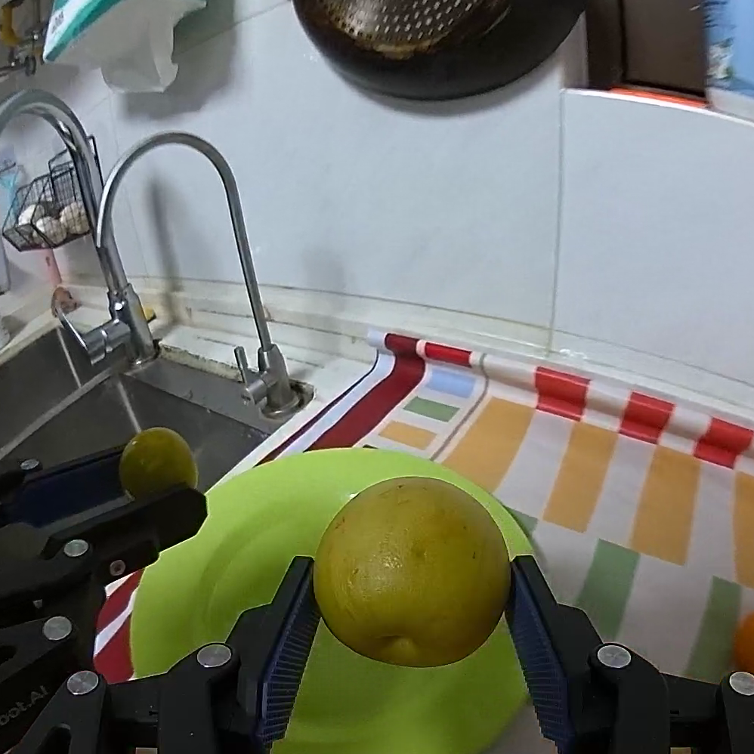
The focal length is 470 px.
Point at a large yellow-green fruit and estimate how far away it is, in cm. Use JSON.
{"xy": [412, 567], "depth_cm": 9.6}
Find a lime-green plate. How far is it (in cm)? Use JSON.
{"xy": [374, 731], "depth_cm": 17.7}
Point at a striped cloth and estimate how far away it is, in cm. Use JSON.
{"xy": [668, 520], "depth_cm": 26.8}
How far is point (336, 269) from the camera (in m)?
0.419
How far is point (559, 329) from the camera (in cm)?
34.2
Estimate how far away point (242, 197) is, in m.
0.419
